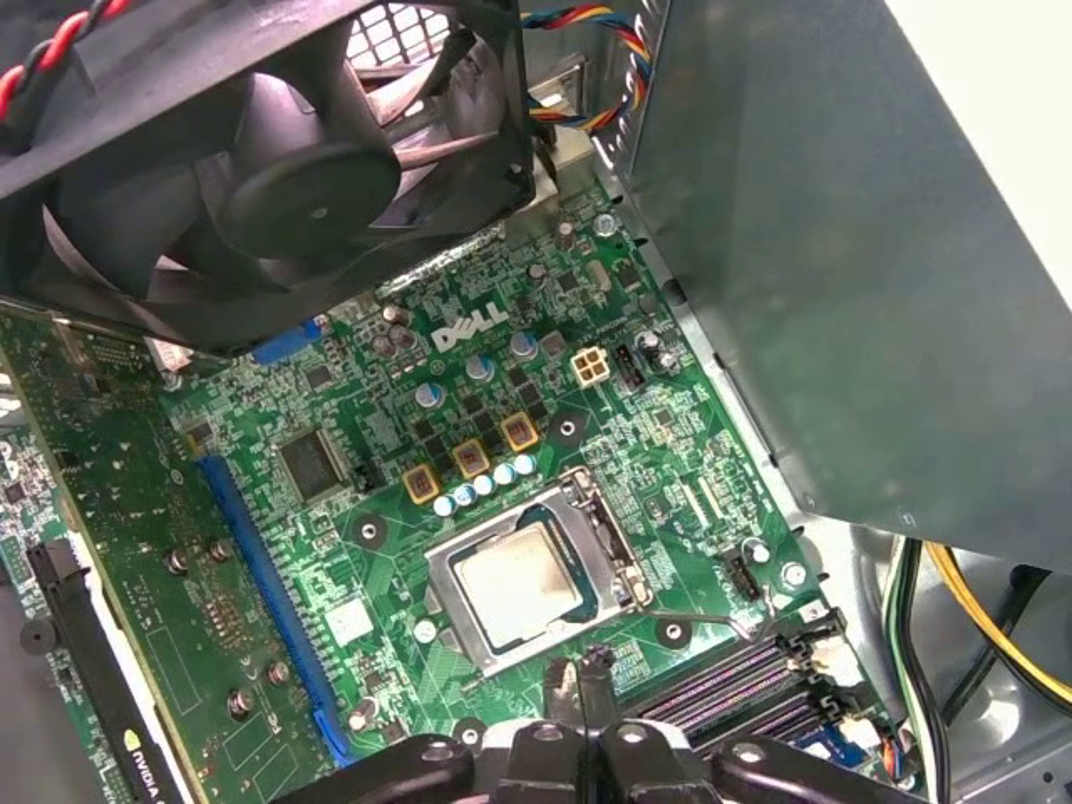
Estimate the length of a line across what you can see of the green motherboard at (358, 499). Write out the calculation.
Physical size ≈ 18.2 cm
Opposite edges: (99, 570), (718, 402)
Apparent size = √((718 - 99)² + (570 - 402)²) = 641 px
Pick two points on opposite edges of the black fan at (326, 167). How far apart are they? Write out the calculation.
Physical size ≈ 9.6 cm
Opposite edges: (53, 308), (520, 69)
Apparent size = √((520 - 53)² + (308 - 69)²) = 525 px
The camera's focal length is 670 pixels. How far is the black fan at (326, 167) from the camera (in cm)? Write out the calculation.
Depth = focal length · physical size / apparent size = 670 · 9.6 / 525 = 12.3 cm
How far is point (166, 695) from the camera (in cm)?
15.2
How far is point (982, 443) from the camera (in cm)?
11.1
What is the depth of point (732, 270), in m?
0.180
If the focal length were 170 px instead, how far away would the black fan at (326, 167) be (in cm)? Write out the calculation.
Depth = focal length · physical size / apparent size = 170 · 9.6 / 525 = 3.1 cm
